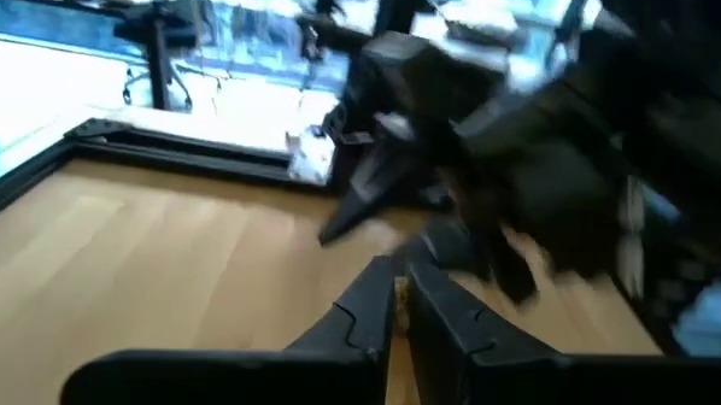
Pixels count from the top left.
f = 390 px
(1) At what distance from the camera does point (616, 351) appear?
Solution: about 40.1 cm
(2) Pick the farther one: point (186, 99) or point (678, 303).
Solution: point (186, 99)
(3) How much farther from the viewer is point (274, 222) than point (174, 303)?
Solution: about 11.9 cm
(4) Please report the distance between the lens and point (562, 334).
Solution: about 40.5 cm
(5) Give the 3D distance separating point (174, 303) and point (616, 351).
Solution: about 44.4 cm
(6) Kindly provide the distance between point (562, 334) and point (320, 313).
Solution: about 25.5 cm
(7) Quick one: depth of point (320, 313)?
Solution: about 37.3 cm
(8) Estimate, in the real 3D scene, the distance from point (678, 303) to point (274, 222).
Solution: about 63.1 cm
